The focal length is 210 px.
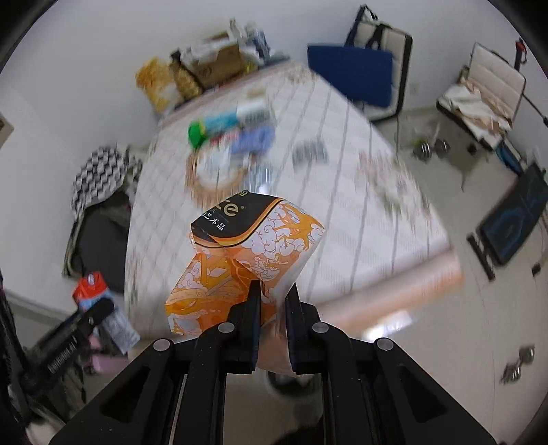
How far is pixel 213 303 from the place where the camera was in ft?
0.383

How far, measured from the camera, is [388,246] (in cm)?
27.5

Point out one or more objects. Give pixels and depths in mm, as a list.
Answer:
- orange box (247, 253): 113 mm

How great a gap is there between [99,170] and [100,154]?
0.131 metres

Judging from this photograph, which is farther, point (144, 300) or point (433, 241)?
point (144, 300)

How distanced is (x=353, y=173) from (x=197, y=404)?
0.377m

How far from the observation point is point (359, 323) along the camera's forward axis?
0.814 ft

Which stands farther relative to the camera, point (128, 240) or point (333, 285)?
point (128, 240)

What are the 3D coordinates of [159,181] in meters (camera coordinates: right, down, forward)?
(-0.323, -0.150, 0.537)

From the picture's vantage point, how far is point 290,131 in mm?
440

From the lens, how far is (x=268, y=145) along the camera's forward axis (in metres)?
0.434

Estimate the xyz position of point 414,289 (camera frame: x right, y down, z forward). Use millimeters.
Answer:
(201, 78, 238)

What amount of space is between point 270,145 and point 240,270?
0.389 m

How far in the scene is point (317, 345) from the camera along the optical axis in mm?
71

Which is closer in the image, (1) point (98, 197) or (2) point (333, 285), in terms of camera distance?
(2) point (333, 285)

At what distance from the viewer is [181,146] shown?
1.895ft

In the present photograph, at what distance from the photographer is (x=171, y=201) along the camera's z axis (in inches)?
18.77

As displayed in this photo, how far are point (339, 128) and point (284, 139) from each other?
0.408ft
